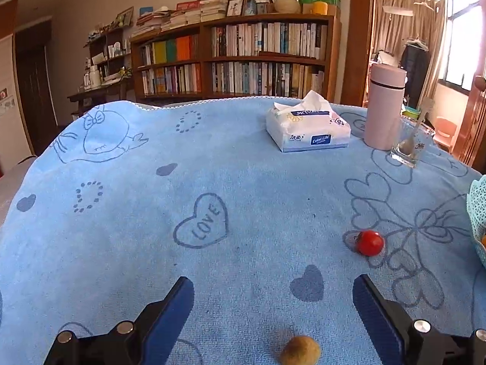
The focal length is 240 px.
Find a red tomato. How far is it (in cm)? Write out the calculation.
Location: (370, 242)
Opposite edges: (370, 229), (370, 256)
Size in pixels = 256 − 229 = 27 px
Actual size ≈ 2.6 cm
Depth = focal length × actual size / size in pixels = 240 × 2.6 / 27 = 23.1 cm
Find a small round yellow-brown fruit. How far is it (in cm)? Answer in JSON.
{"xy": [300, 355], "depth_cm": 13.4}
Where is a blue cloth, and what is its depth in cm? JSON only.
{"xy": [138, 199], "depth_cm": 26.5}
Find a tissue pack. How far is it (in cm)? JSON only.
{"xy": [308, 124], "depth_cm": 35.4}
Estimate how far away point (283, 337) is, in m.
0.163
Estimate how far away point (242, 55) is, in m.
1.205
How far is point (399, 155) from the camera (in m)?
0.377
